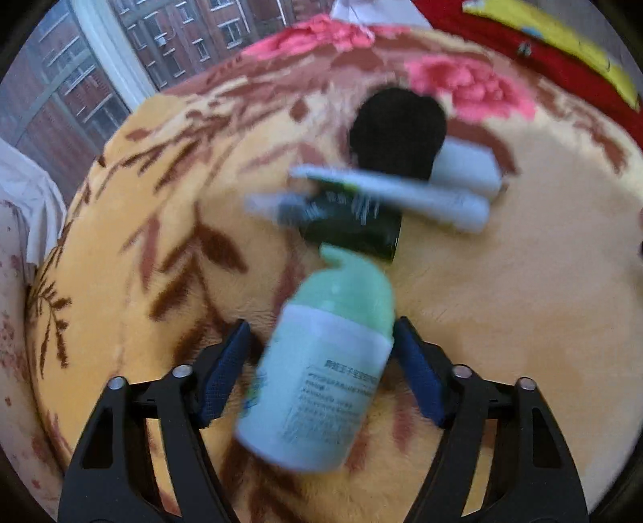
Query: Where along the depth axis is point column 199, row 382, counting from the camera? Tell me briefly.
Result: 6.9 centimeters.
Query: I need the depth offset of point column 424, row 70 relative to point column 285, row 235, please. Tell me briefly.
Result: 8.2 centimeters more distance.
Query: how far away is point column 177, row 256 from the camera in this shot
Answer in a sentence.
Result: It's roughly 14.5 centimeters from the lens.
